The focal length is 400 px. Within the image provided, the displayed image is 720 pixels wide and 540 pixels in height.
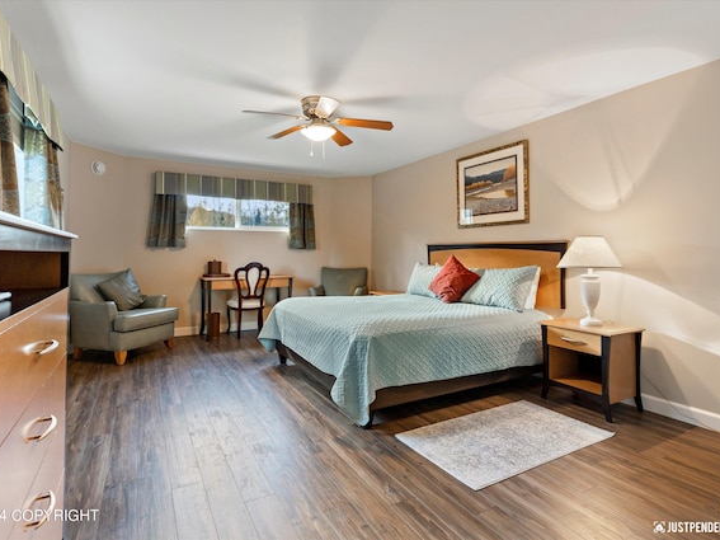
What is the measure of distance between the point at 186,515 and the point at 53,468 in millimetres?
657

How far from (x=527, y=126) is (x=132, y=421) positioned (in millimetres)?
4076

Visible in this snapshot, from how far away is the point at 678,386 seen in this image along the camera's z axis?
2.77m

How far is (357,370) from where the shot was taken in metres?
2.60

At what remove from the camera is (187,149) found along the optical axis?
4795mm

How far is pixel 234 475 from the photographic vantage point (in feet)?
6.72

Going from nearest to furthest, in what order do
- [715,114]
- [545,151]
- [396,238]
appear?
[715,114]
[545,151]
[396,238]

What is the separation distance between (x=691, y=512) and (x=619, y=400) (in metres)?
1.10

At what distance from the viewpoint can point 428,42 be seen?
2390mm

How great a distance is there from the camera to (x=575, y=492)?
1.89 metres

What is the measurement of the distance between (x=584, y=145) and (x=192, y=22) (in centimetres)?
303

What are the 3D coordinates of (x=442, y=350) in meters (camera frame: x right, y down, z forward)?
(0.59, 0.57, 2.84)

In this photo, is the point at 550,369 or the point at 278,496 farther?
the point at 550,369

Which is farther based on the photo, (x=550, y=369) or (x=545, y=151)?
(x=545, y=151)

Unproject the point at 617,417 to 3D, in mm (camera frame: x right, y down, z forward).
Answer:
(1804, 1031, 2779)

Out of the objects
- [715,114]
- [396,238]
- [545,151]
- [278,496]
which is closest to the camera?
[278,496]

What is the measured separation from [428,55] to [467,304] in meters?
2.14

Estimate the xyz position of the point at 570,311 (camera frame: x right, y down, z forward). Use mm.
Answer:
(1857, 369, 3505)

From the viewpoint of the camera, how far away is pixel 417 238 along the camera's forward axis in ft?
17.7

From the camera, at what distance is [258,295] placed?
560 centimetres

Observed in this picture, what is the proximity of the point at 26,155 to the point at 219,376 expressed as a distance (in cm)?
237

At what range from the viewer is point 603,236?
3.22 meters

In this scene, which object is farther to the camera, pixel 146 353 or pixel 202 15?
pixel 146 353
